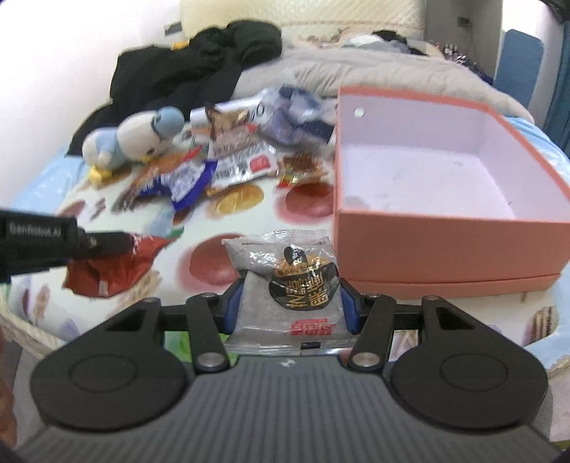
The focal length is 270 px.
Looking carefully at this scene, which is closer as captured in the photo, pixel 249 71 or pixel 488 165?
pixel 488 165

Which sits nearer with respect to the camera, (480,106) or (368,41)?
(480,106)

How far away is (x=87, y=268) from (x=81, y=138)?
31.52 inches

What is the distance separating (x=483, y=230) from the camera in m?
0.169

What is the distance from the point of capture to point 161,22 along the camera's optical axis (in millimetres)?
1518

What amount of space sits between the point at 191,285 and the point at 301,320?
224 mm

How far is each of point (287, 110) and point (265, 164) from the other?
4.46 inches

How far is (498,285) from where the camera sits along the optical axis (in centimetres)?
21.3

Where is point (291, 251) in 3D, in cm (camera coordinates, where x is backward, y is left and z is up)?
(-12.8, -0.1, -1.5)

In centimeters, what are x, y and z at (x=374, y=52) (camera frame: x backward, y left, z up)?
(-88.8, -34.9, 69.0)

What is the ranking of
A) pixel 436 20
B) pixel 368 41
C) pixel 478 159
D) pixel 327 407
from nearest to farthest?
1. pixel 327 407
2. pixel 478 159
3. pixel 368 41
4. pixel 436 20

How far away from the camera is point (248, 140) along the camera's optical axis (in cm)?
43.7

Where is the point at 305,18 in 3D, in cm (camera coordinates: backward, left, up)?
(-145.2, -11.1, 141.2)

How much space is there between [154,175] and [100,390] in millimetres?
495

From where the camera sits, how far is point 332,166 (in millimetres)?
447

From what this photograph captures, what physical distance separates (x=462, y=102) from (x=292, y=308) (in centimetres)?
49.7

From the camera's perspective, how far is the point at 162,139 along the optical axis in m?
0.490

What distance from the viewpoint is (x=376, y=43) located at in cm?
100.9

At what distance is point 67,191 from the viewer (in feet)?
1.602

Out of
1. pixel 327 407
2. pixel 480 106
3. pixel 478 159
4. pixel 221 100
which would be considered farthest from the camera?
pixel 221 100

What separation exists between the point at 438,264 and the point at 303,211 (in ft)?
0.674

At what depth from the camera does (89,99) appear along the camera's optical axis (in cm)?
122.6
